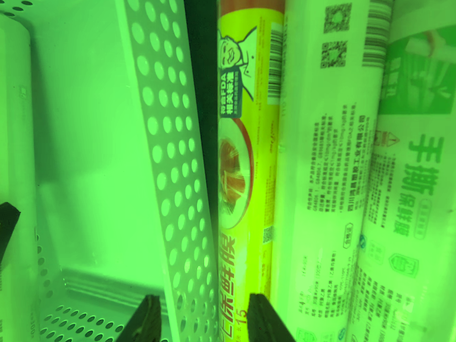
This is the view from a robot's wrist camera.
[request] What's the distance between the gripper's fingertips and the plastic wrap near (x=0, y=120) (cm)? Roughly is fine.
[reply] approximately 23cm
